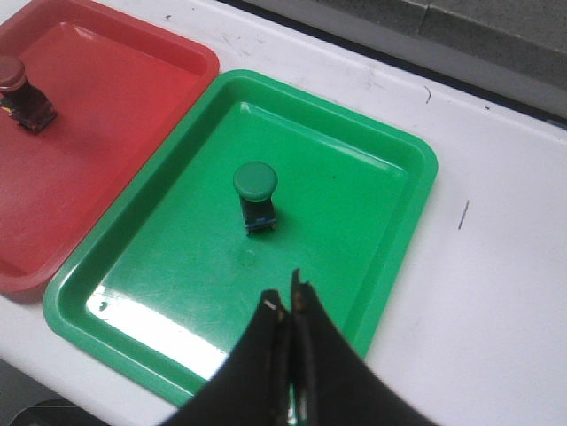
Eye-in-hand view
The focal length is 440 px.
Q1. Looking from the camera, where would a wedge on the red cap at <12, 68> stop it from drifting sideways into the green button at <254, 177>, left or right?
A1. right

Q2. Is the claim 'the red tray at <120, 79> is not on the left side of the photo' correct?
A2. no

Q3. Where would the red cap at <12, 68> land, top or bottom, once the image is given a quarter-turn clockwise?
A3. top

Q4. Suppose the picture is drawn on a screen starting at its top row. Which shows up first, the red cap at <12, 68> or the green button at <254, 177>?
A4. the red cap

